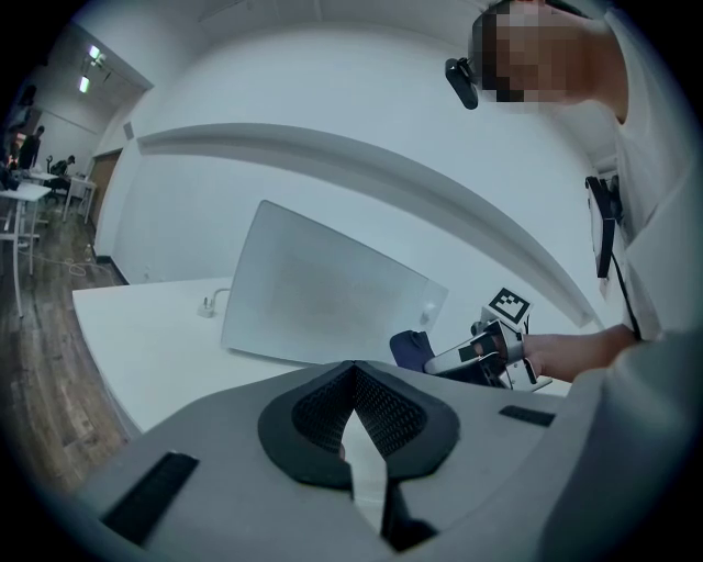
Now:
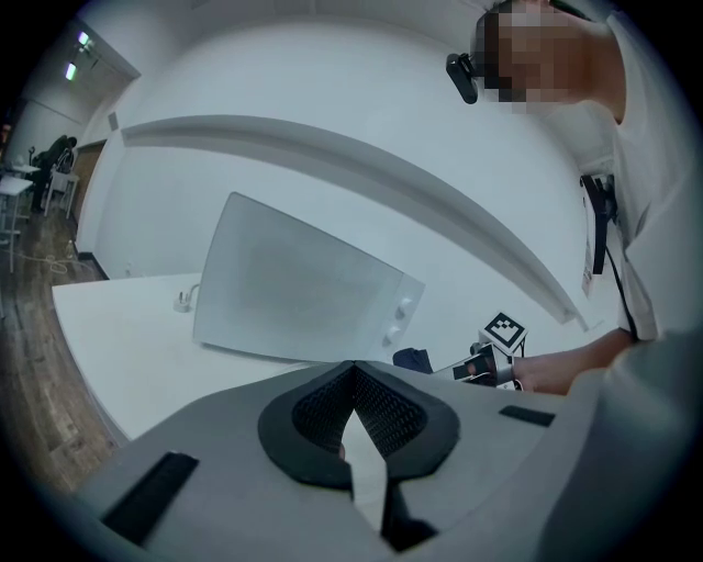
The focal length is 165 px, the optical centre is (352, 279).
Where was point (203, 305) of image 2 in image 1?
[233, 311]
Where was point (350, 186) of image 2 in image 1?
[368, 191]
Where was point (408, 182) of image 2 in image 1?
[425, 186]
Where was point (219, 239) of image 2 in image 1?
[249, 247]
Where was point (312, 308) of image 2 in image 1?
[339, 314]
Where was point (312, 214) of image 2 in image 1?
[331, 220]
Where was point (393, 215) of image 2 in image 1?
[412, 219]
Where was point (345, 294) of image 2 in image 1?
[371, 300]
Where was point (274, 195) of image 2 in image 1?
[293, 202]
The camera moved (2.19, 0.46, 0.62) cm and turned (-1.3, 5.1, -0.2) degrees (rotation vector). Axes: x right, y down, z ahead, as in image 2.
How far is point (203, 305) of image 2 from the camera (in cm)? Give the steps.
Match in image 1: (233, 311)
Lens distortion: too large to triangulate
Depth by eye ≈ 20.5 cm
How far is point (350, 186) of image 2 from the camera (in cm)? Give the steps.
Match in image 1: (368, 191)
Lens distortion: too large to triangulate
Depth by eye ≈ 76.1 cm
